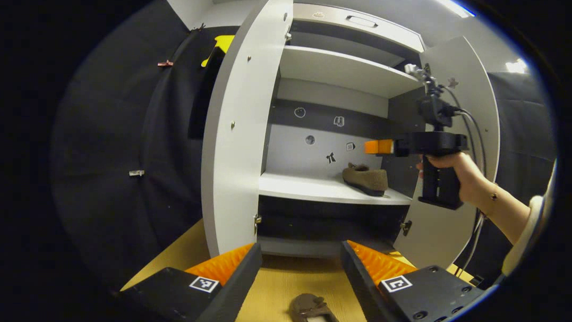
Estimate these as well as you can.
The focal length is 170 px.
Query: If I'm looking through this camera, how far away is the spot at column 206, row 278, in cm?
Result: 7.3 centimetres
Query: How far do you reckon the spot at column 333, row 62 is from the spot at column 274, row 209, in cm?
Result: 67.5 centimetres
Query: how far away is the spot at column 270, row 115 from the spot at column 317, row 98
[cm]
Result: 24.4 centimetres
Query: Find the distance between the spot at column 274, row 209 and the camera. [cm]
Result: 70.4 centimetres
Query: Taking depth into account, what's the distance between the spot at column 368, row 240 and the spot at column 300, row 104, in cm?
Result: 64.7 centimetres
